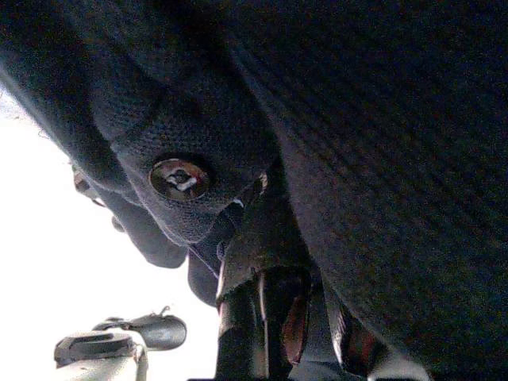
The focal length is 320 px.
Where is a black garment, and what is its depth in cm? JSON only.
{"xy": [164, 81], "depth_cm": 5.5}
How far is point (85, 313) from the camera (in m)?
0.603
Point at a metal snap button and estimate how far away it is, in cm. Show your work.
Position in the image: (177, 178)
Opposite edges: (150, 171), (207, 189)
Size in the image = sqrt((207 - 150)**2 + (189 - 171)**2) = 60 px
True size ~ 1.2 cm
Distance = focal length * true size / size in the image = 320 * 1.2 / 60 = 6.4 cm
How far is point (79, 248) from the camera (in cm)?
63.1
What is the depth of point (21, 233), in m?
0.608
